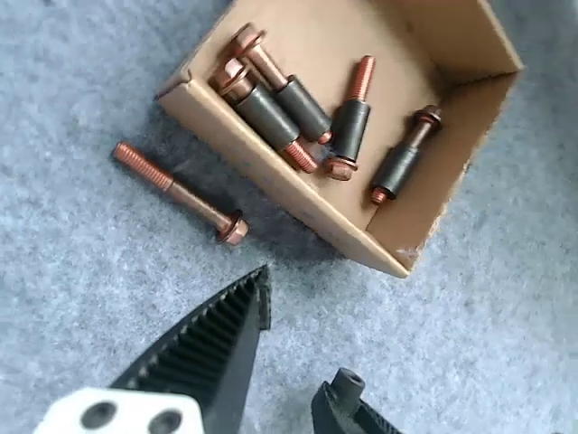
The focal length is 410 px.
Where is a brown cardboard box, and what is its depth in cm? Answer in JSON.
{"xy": [316, 212], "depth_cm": 19.8}
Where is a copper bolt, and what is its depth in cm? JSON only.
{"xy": [176, 190], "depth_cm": 19.8}
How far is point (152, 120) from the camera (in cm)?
19.6
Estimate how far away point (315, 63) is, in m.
0.234
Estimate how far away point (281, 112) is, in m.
0.210
